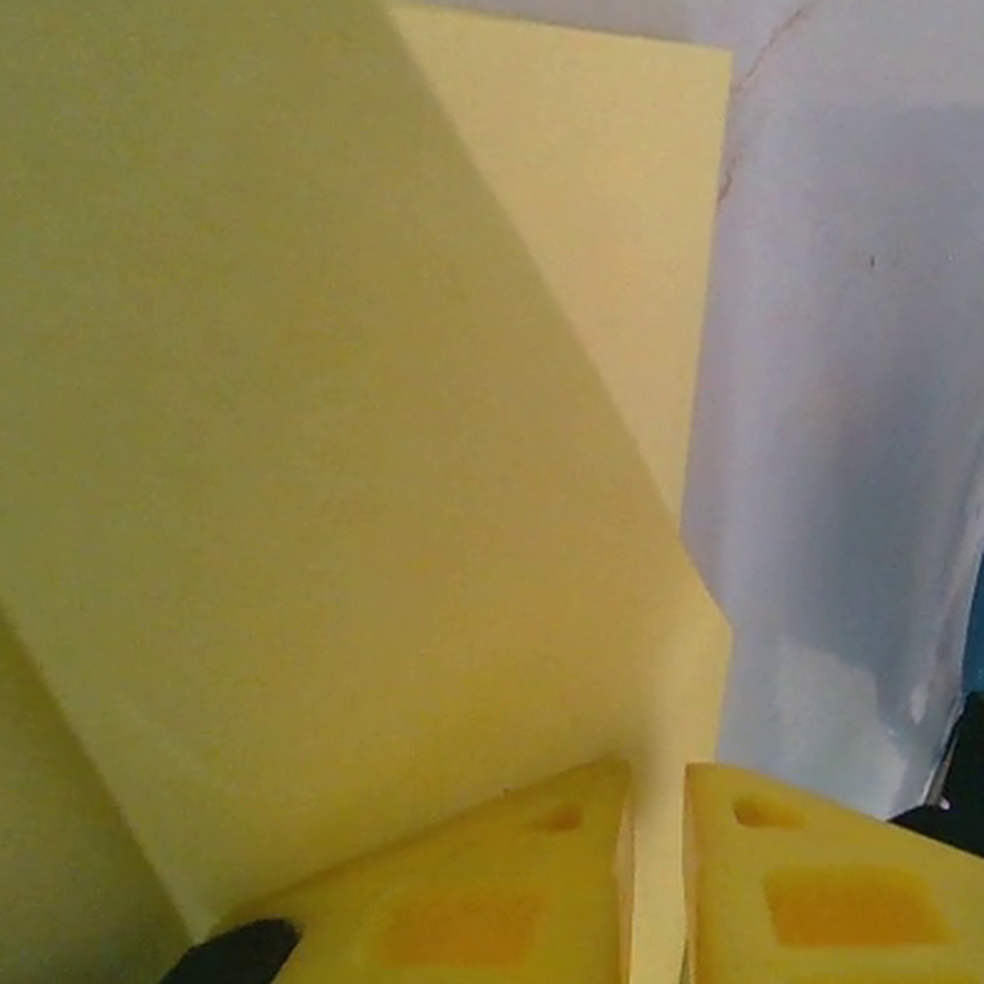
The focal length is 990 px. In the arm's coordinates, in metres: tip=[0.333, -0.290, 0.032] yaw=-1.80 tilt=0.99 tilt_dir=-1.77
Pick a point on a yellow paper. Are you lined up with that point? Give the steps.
Yellow paper: pixel (258, 423)
Spot straight below the gripper: (554, 765)
Gap right in the picture ≈ -0.027 m
Gap up in the picture ≈ 0.048 m
Picture right, in the arm's axes = (cos(yaw), sin(yaw)) = (cos(-1.80), sin(-1.80)) = (-0.227, -0.974)
Picture up, in the arm's axes = (-sin(yaw), cos(yaw)) = (0.974, -0.227)
Move = gap right × picture right + gap up × picture up = -0.027 × (-0.227, -0.974) + 0.048 × (0.974, -0.227) = (0.053, 0.015) m
Target = tip + move = (0.333, -0.290) + (0.053, 0.015) = (0.386, -0.275) m
Distance to move = √(0.053² + 0.015²) = 0.055 m
Lined up (within 0.02 m)? 0.055 ≥ 0.02, so no
